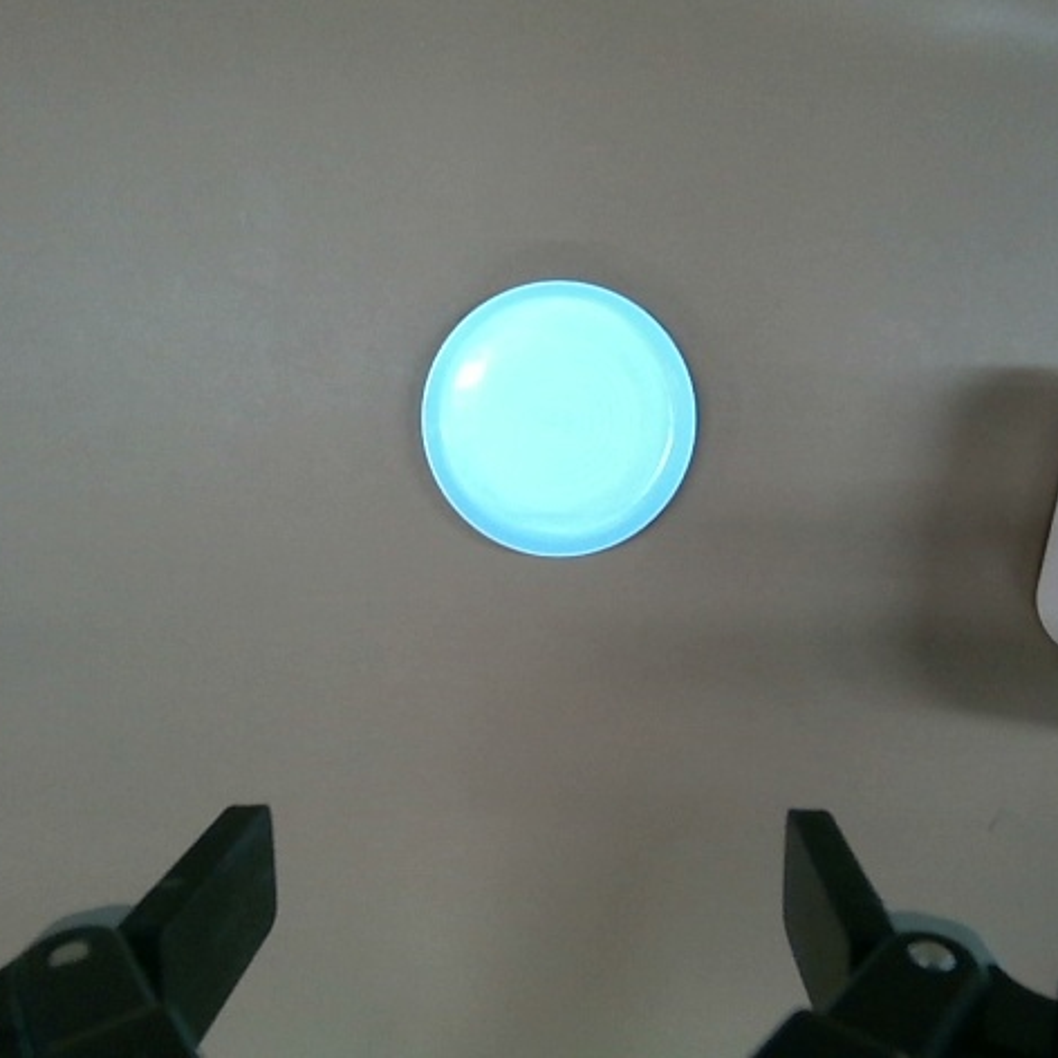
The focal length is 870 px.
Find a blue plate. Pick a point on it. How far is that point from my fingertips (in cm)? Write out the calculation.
Where the fingertips would meet: pixel (528, 858), depth ≈ 16.4 cm
Blue plate: pixel (559, 402), depth ≈ 60.0 cm
Forward = object depth − fingertip depth = 60.0 − 16.4 = 43.6 cm
Right of the fingertips ≈ -0.6 cm
Down from the fingertips ≈ -15.0 cm
Total distance = √(forward² + right² + down²) = √(43.6² + (-0.6)² + (-15.0)²) = 46.1 cm
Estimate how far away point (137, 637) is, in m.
0.62
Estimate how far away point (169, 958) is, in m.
0.12
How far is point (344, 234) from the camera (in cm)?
58.6
